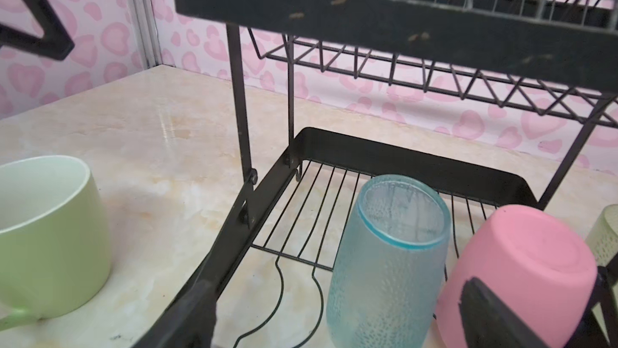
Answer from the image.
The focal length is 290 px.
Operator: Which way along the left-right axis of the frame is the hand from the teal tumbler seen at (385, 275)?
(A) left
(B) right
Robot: (A)
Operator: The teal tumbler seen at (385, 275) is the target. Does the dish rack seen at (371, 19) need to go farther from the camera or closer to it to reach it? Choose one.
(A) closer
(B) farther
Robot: (B)
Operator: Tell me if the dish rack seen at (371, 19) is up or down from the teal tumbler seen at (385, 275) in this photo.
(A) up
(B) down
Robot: (A)
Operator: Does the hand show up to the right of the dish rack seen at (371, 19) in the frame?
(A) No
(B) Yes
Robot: (A)
